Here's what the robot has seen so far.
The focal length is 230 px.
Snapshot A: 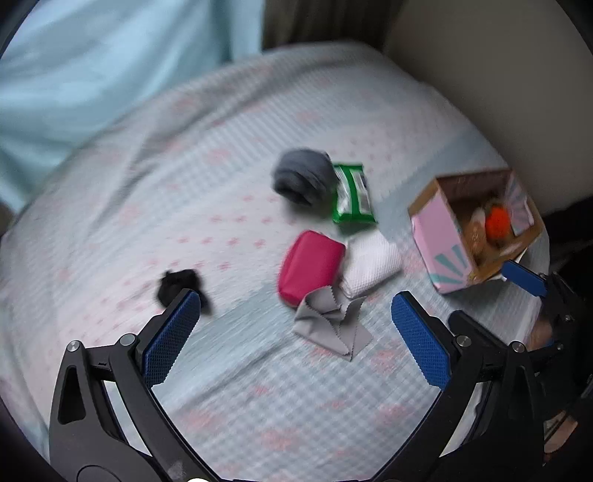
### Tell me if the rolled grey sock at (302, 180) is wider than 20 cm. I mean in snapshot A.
No.

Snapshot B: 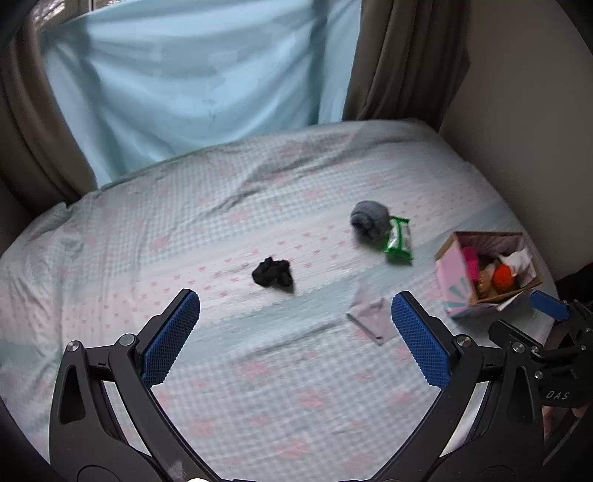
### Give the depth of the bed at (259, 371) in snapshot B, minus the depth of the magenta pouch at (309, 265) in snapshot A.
5.4 cm.

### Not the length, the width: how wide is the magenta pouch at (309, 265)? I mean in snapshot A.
7.2 cm.

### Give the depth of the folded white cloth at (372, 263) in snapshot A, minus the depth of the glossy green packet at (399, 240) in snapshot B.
-16.7 cm.

